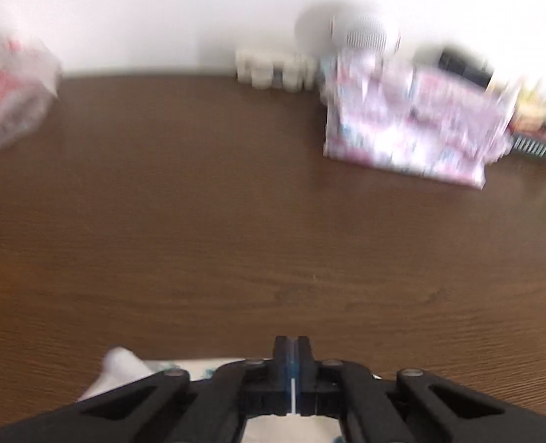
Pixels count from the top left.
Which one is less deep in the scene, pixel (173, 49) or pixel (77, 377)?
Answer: pixel (77, 377)
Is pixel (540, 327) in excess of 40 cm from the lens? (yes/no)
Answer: no
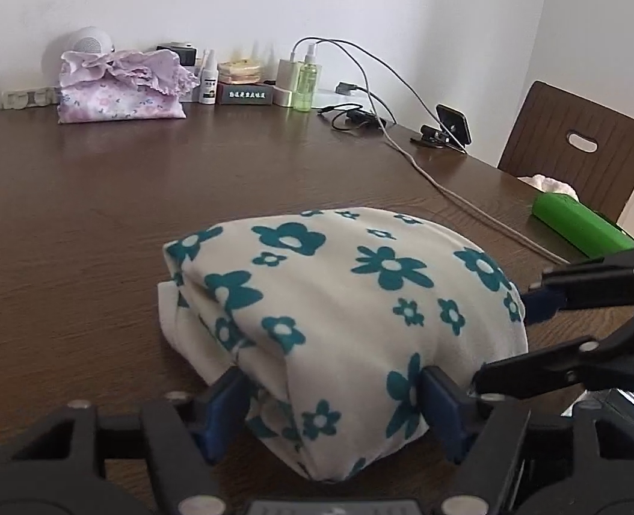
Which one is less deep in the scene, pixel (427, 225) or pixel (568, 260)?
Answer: pixel (427, 225)
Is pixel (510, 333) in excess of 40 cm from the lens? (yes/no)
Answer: no
